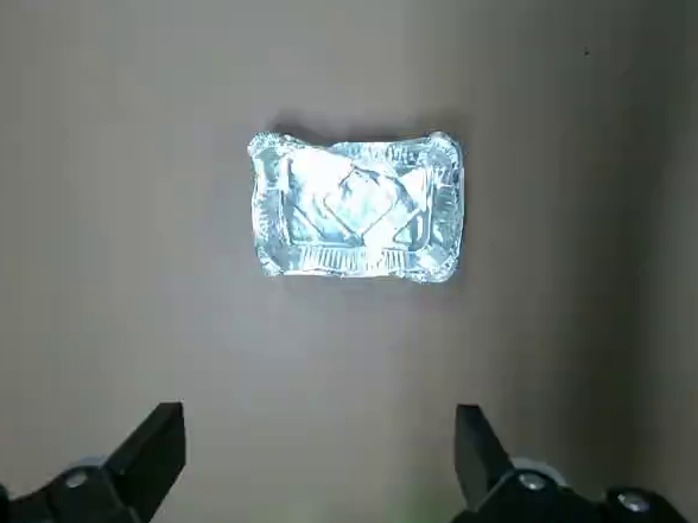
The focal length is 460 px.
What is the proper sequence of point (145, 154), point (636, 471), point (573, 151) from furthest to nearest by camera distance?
point (636, 471) → point (145, 154) → point (573, 151)

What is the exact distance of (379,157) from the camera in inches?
19.53

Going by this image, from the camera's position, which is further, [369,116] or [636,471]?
[636,471]

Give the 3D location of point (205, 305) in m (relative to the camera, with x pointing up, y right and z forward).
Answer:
(-0.055, -0.181, 0.580)

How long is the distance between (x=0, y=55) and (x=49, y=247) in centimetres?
22.6

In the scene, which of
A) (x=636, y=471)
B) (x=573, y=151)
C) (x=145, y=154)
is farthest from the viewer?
(x=636, y=471)

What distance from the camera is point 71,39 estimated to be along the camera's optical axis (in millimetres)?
513

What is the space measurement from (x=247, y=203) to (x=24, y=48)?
305 millimetres

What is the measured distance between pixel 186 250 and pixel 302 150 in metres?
0.196

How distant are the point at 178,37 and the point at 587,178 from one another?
0.480 metres

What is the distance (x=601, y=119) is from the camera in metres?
0.496

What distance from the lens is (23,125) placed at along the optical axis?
0.540 meters

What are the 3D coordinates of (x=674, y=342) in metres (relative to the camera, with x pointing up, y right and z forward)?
(-0.097, 0.391, 0.549)

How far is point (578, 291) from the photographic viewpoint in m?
0.542

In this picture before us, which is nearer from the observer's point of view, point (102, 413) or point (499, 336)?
point (499, 336)

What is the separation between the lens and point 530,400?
22.84 inches

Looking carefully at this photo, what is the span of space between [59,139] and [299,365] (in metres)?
0.399

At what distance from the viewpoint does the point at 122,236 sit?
0.565 meters

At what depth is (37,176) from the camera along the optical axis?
55.4 centimetres

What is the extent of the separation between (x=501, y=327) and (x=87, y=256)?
0.522 metres

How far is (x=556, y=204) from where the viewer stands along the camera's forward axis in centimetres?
52.1

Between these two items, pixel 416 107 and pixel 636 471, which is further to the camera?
pixel 636 471

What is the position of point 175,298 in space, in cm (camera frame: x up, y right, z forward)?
(-4.6, -22.0, 58.0)
